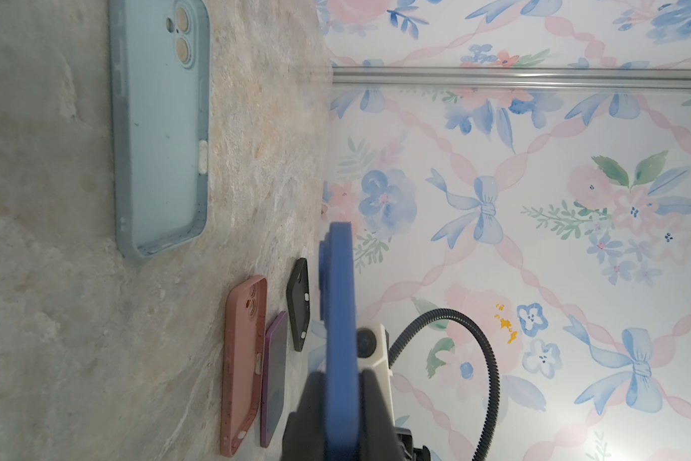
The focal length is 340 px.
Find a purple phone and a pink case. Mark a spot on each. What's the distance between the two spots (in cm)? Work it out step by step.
Purple phone: pixel (274, 377), depth ≈ 43.6 cm
Pink case: pixel (243, 367), depth ≈ 33.7 cm
Offset across the image ≈ 6.1 cm
Depth offset = 43.6 - 33.7 = 9.9 cm
Straight-line distance = √(offset across the image² + depth offset²) = √(6.1² + 9.9²) = 11.6 cm
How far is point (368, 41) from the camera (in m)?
0.716
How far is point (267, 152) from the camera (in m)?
0.390
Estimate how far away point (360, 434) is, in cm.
7.1
